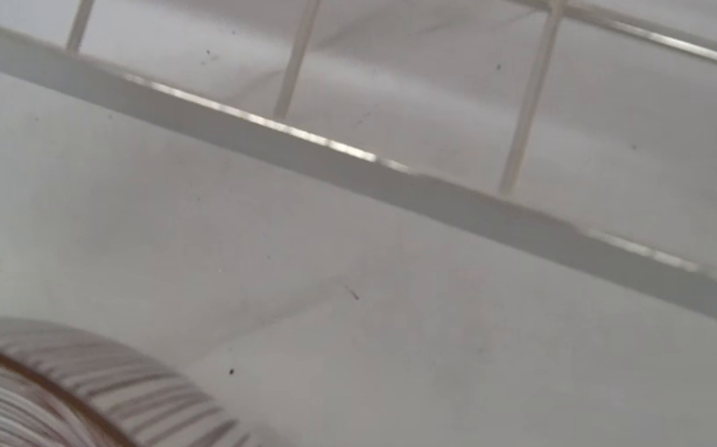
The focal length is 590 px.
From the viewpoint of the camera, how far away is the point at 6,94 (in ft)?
0.469

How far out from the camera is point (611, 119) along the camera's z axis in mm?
137

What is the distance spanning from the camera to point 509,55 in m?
0.139

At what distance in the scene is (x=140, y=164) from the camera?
0.461 ft

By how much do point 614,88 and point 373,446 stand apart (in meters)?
0.093

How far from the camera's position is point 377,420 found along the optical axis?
0.134 meters

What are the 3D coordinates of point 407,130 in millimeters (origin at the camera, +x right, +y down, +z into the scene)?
(11, -20, 139)

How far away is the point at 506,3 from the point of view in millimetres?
140

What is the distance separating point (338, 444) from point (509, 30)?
0.097m

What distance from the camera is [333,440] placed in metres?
0.133

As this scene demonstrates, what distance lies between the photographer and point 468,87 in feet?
0.455

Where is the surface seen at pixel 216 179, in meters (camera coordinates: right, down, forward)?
(-0.034, -0.009, 0.139)

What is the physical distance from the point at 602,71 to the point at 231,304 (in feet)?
0.321

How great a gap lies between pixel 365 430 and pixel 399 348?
0.77 inches

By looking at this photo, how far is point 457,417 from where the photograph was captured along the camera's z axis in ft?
0.437

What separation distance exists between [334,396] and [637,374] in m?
0.068

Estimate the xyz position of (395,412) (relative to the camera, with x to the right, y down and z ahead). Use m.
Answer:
(0.008, 0.041, 0.134)

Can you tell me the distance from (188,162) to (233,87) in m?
0.020
